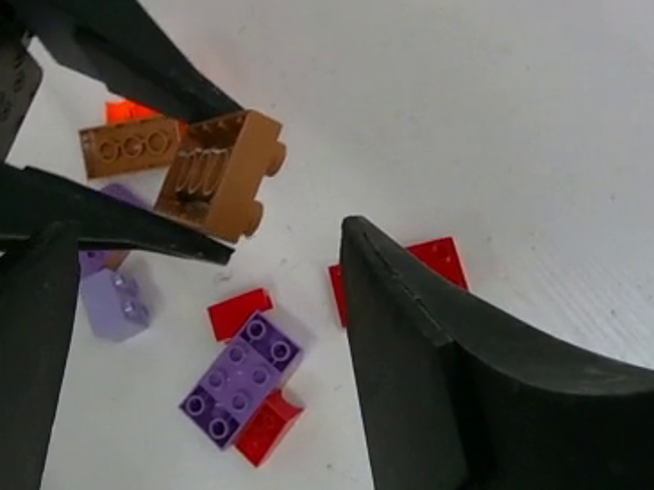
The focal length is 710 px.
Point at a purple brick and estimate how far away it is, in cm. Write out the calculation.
Location: (109, 294)
Edge pixels: (99, 270), (128, 338)
Span in the image = √((128 − 99)² + (338 − 270)²) = 74 px
Real span ≈ 4.0 cm
Depth = focal length × real span / span in the image = 710 × 4.0 / 74 = 38.4 cm
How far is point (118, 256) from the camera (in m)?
0.403
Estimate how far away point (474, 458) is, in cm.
6.7
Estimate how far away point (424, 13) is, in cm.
41.0
